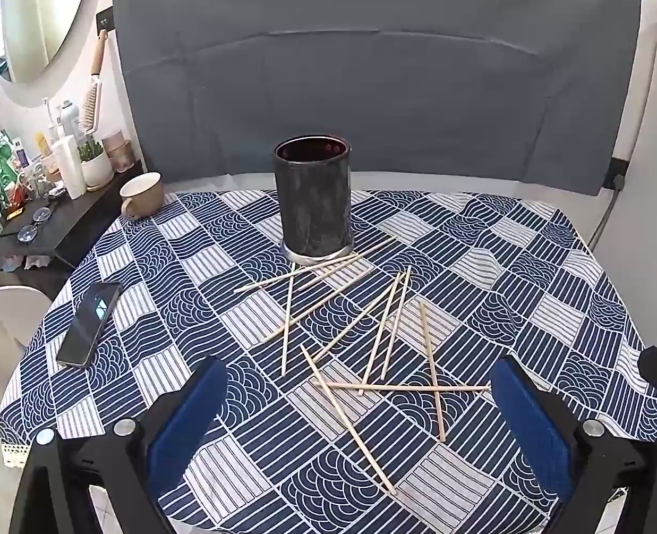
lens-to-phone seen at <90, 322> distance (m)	0.400
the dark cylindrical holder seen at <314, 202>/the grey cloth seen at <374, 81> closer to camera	dark cylindrical holder
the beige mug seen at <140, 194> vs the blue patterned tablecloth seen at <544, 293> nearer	blue patterned tablecloth
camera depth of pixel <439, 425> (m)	0.289
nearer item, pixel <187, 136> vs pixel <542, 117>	pixel <542, 117>
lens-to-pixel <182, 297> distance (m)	0.440
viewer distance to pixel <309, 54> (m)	0.525
